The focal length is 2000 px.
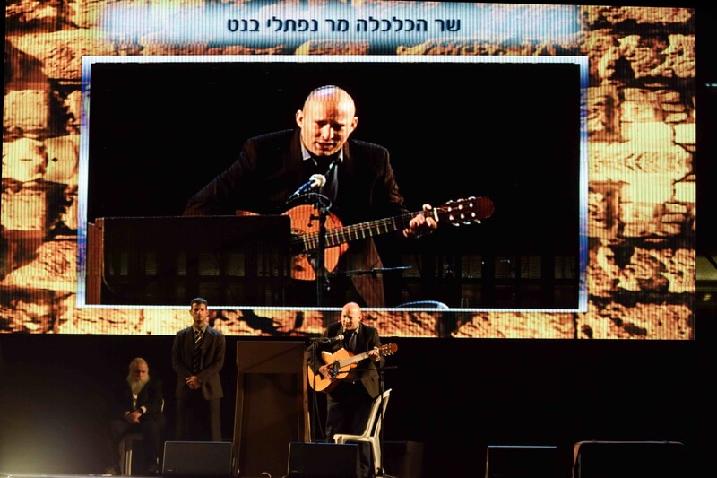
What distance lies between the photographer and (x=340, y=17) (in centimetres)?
1559

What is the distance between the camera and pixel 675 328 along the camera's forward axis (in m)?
15.3

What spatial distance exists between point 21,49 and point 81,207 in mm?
1314

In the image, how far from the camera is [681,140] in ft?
50.3

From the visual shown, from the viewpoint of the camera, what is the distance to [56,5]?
1566cm

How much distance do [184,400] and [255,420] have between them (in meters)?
0.72

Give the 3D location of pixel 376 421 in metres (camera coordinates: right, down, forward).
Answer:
(0.13, 1.28, 14.05)

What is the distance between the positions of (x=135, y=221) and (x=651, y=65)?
4162 millimetres

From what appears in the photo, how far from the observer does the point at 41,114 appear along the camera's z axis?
15.6m

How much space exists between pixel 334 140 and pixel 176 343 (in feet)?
7.17

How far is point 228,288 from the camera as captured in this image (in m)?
15.5

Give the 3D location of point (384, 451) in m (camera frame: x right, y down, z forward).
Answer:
(0.19, 1.60, 15.06)

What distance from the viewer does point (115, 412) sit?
15437 mm

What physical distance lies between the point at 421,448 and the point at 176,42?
367cm

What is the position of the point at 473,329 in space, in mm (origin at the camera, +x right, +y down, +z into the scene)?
(884, 695, 15383)

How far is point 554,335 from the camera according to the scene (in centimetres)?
1534

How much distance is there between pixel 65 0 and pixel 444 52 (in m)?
2.99

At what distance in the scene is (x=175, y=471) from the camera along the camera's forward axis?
1246 cm
